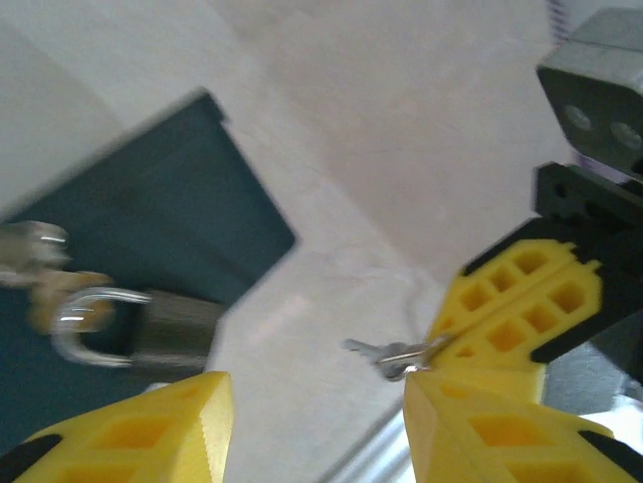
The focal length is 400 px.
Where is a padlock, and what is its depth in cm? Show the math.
Pixel: (173, 341)
Endpoints: (57, 313), (209, 348)
Size in pixels = √((209 - 57)² + (348 - 313)²) = 156 px
Actual size ≈ 4.9 cm
Distance from the camera = focal length × actual size / size in pixels = 400 × 4.9 / 156 = 12.6 cm
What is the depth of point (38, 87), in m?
0.221
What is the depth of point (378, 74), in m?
0.363
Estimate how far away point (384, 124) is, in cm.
37.0
